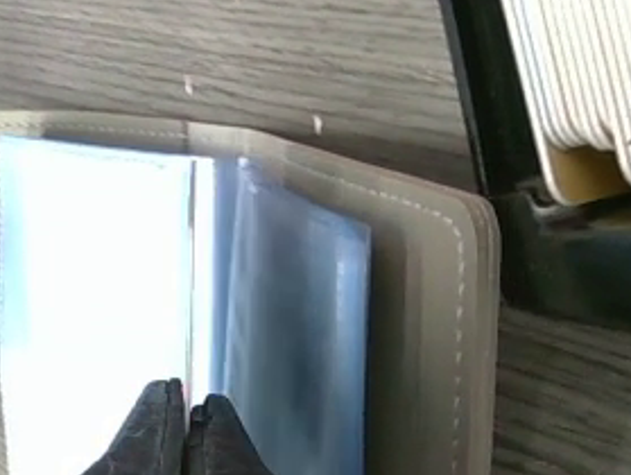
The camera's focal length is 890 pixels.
Operator: what is distance between the point at (102, 410) and the point at (46, 121)
Measure in millimetres. Answer in a sentence.
Robot: I'd say 76 mm.
Operator: Is the point at (102, 410) nearer the camera than the point at (344, 7), or is it the reverse? Answer in a sentence.
Robot: The point at (344, 7) is the nearer one.
Operator: which is deeper the point at (139, 177) or the point at (46, 121)
Answer in a sentence.
Robot: The point at (46, 121) is farther.
Operator: how far apart the point at (139, 177) and the point at (100, 163)
Measure in millimetres. Tell me briefly.
Robot: Straight line: 10 mm.
Operator: Depth of the point at (96, 125) from the viewer, in millimetres? Tell me briefly.
Robot: Looks like 208 mm.
Operator: What's the distance between the point at (35, 426) and the point at (96, 125), in millimetres? Answer in a sentence.
Robot: That's roughly 73 mm.
Operator: Estimate the camera's range to the point at (35, 426). Measure in millimetres. Tell me briefly.
Robot: Approximately 201 mm.
Operator: How far off is the point at (100, 163) from whoever took this picture, in millimetres? Answer in a sentence.
Robot: It's about 181 mm away.
